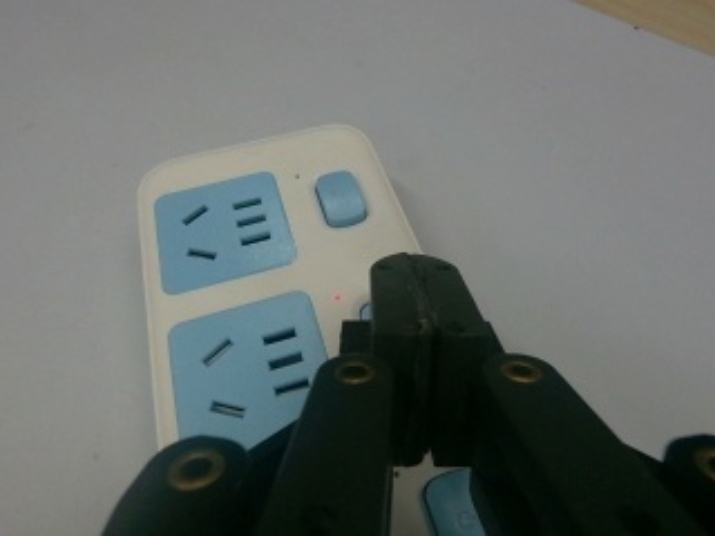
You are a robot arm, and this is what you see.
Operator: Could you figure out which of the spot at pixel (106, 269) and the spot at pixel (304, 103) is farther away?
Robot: spot at pixel (304, 103)
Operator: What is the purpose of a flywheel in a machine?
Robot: A flywheel stores rotational energy and helps to keep the speed of a machine steady.
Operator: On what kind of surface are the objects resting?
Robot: A plain, light grey surface.
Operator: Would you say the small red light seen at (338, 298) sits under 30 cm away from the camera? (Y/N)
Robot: Y.
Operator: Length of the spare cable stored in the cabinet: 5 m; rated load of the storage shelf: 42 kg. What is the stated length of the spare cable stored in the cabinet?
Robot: The stated length of the spare cable is 5 m.
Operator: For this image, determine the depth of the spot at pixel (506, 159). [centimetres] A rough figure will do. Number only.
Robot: 18
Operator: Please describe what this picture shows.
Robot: The picture shows a dark robotic gripper positioned over a white power strip with blue socket panels and blue switches.
